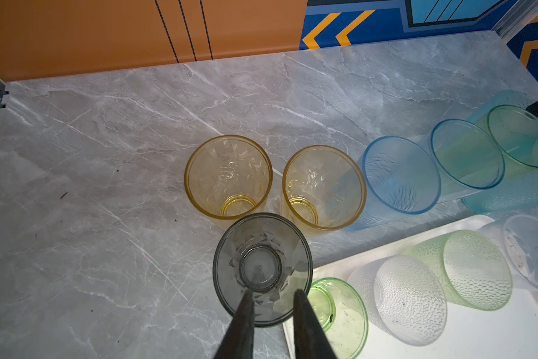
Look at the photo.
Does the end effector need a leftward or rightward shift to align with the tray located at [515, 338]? Right, judging by the image.
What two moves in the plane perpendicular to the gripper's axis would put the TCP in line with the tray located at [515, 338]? Move the gripper 34.2 cm to the right and 22.8 cm down.
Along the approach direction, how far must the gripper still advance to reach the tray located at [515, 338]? 10.7 cm along the approach axis.
